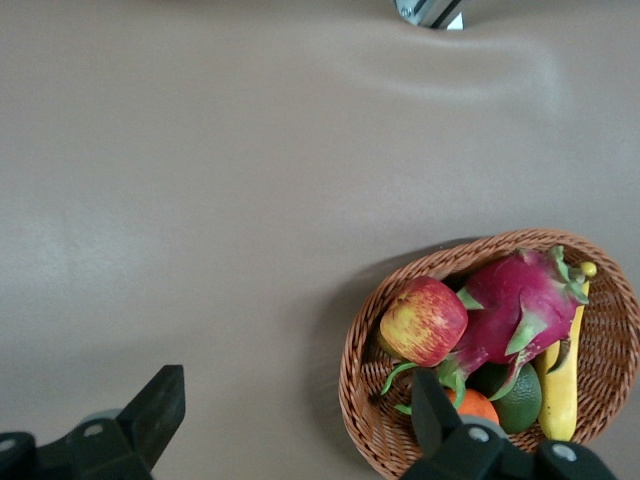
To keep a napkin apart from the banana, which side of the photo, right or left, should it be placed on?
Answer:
left
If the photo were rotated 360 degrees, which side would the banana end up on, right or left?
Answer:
right
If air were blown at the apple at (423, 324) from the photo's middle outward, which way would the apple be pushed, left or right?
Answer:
right
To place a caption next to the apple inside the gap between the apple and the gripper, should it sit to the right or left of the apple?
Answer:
left
